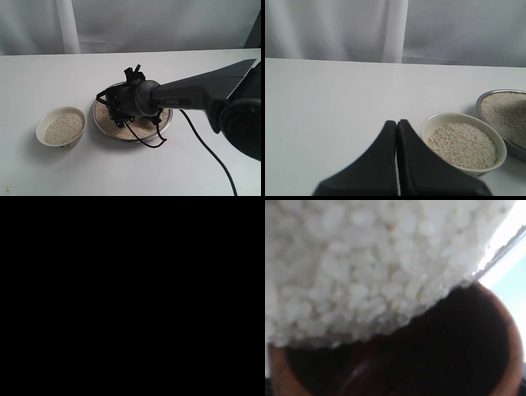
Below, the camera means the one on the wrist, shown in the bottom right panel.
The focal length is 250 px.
- need distance point <501, 275> to point <520, 287>
Give it in meters. Number only.
= 0.172
- how far between point <500, 273> and point <512, 296>
Give it in meters. Number only.
= 0.190
- How far back is point <520, 287> relative to point <501, 275>, as seen by the camera? Give it in meters. Number only.
= 0.144
